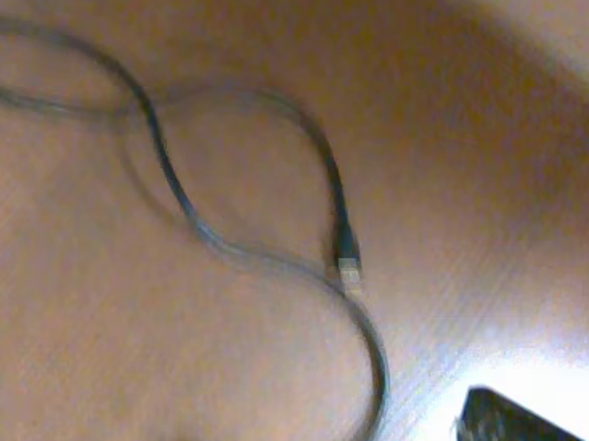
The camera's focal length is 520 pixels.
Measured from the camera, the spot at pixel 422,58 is 36.2 centimetres away.
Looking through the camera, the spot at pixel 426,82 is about 35.9 centimetres away.
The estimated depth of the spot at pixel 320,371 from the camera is 31.6 centimetres.
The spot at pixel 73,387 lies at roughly 29.0 centimetres from the camera.
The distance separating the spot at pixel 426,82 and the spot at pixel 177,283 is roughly 20.9 centimetres.
